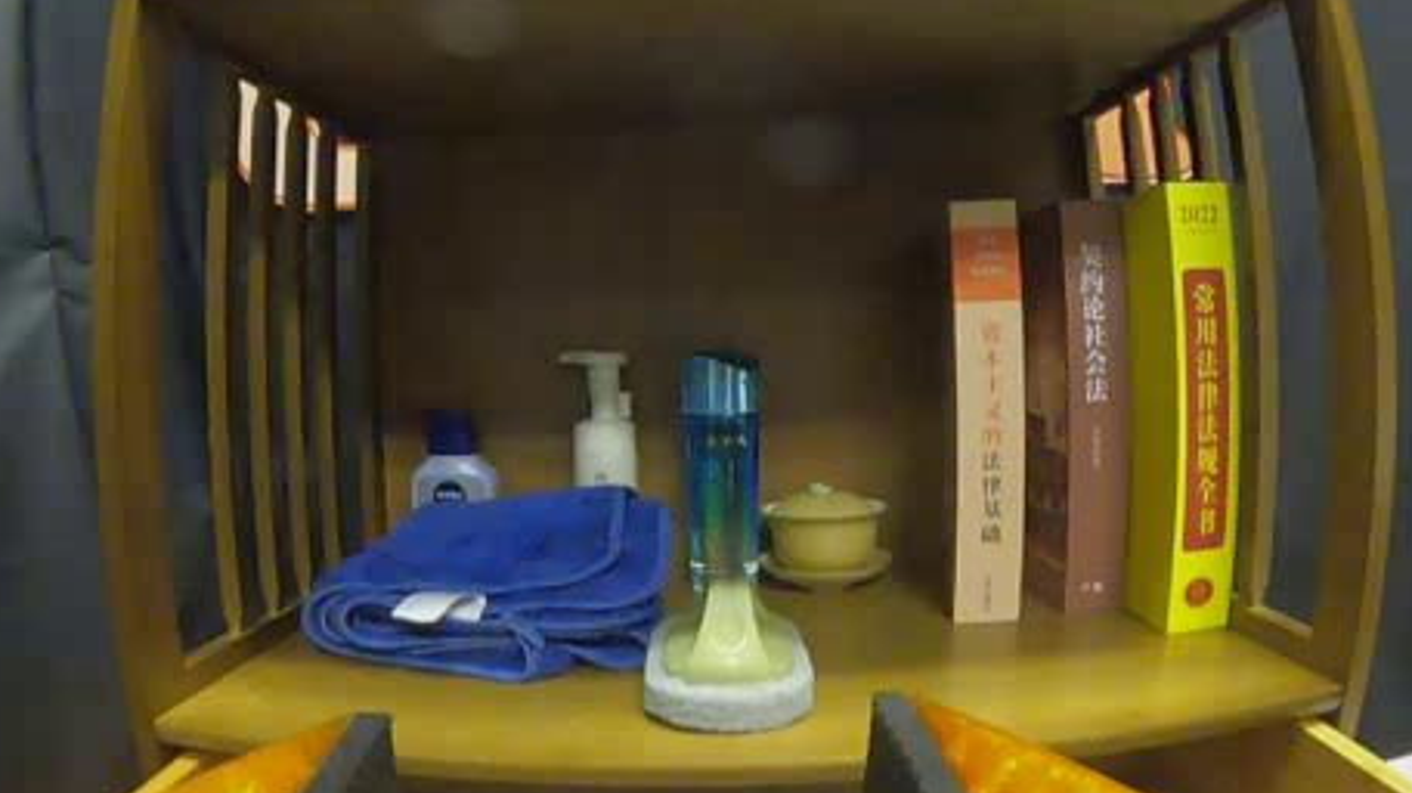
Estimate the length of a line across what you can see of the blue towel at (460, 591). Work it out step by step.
Actual size: about 20.5 cm
Edge pixels: (306, 605), (676, 572)
Size in pixels = sqrt((676 - 306)^2 + (605 - 572)^2) = 371 px
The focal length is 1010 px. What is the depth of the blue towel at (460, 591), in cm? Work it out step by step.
Distance = focal length * actual size / size in pixels = 1010 * 20.5 / 371 = 55.8 cm
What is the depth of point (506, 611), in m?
0.502
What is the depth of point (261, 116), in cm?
57.9
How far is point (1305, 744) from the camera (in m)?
0.345
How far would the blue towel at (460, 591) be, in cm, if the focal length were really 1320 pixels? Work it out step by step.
Distance = focal length * actual size / size in pixels = 1320 * 20.5 / 371 = 72.9 cm
